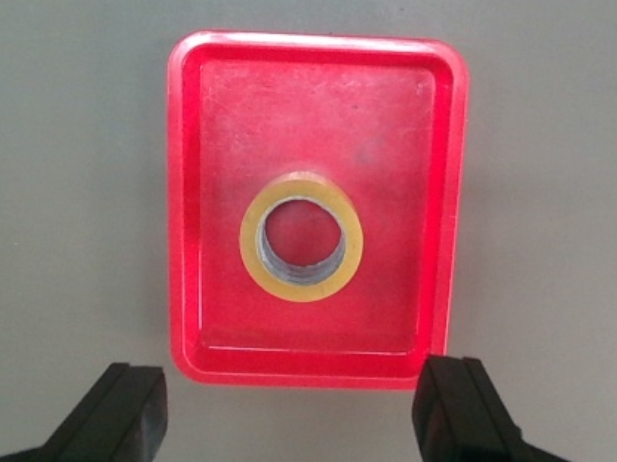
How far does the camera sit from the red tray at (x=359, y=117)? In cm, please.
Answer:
about 54 cm
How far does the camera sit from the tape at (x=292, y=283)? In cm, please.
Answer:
about 52 cm
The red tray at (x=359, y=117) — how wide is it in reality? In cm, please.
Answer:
about 26 cm
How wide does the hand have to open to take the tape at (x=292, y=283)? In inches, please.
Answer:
about 4 in
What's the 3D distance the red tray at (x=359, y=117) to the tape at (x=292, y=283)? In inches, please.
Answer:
about 7 in
